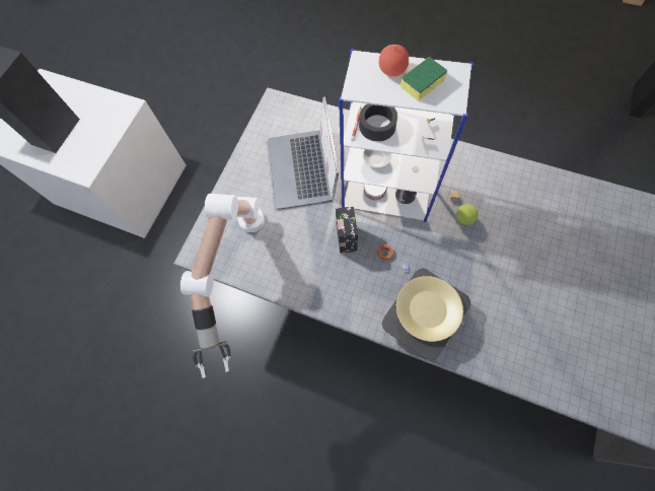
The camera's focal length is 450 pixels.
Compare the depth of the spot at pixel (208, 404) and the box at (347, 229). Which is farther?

The spot at pixel (208, 404).

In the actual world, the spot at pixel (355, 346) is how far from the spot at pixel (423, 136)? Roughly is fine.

Approximately 4 ft.

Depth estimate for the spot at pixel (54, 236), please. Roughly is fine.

Approximately 8 ft.

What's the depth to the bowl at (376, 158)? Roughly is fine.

Approximately 5 ft.

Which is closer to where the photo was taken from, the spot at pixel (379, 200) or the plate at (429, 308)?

The plate at (429, 308).

